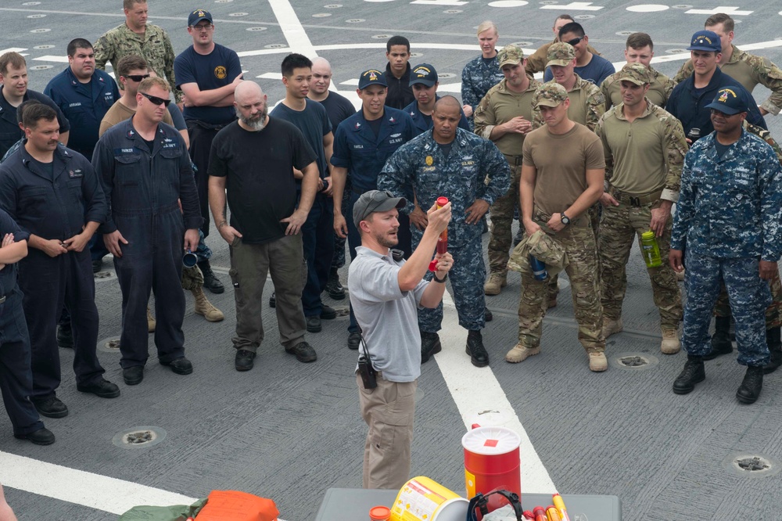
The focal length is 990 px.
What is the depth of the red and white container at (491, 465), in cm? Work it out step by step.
Edges: (473, 424), (473, 496)
Real size ≈ 26.7 cm
Size in the image = 496 - 424 = 72 px
Distance from the camera = focal length · real size / size in the image = 990 · 26.7 / 72 = 367.1 cm
